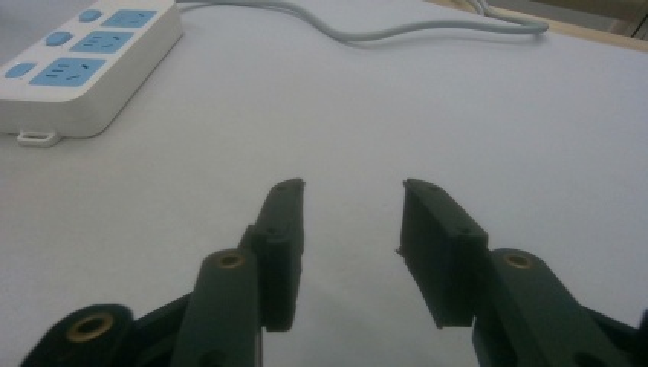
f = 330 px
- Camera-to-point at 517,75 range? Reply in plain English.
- The point at 517,75 appears at a camera distance of 276 mm.
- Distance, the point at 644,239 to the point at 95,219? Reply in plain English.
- Measured point to point, the point at 644,239 and the point at 95,219 are 285 mm apart.
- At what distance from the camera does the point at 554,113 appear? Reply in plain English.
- In this image, the depth of the point at 554,113 is roughly 241 mm.
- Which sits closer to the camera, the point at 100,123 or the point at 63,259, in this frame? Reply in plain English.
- Between the point at 100,123 and the point at 63,259, the one more in the foreground is the point at 63,259.
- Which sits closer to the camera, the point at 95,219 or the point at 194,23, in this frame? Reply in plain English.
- Checking the point at 95,219 against the point at 194,23, the one with less depth is the point at 95,219.
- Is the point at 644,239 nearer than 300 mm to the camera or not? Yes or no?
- yes
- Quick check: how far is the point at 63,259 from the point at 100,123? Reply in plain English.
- The distance separating the point at 63,259 and the point at 100,123 is roughly 95 mm.
